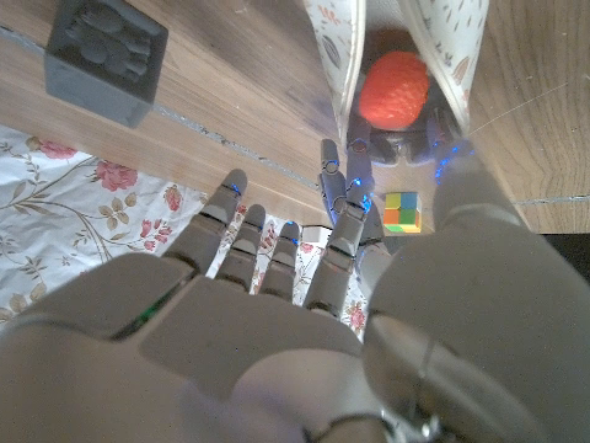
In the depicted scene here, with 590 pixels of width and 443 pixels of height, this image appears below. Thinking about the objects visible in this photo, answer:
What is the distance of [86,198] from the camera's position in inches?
18.02

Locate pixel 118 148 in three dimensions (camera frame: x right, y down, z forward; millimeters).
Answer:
(-261, -99, 419)

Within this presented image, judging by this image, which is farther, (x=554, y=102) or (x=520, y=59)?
(x=554, y=102)

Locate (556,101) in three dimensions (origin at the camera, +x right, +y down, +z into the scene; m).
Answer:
(0.194, -0.082, 0.201)

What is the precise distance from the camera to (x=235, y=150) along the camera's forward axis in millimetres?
367

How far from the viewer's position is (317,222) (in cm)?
70.8

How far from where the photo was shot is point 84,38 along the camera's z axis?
0.17 meters

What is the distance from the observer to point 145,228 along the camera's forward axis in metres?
0.50

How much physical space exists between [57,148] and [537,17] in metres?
0.58

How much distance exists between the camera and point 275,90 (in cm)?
23.7

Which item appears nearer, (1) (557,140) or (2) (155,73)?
(2) (155,73)

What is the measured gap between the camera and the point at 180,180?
1.730 ft

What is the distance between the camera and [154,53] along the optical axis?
18.8 cm

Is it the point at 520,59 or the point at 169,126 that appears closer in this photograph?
the point at 520,59

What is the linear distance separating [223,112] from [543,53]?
253 mm

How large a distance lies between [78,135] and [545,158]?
22.48 inches

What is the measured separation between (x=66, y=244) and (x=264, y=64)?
421 millimetres
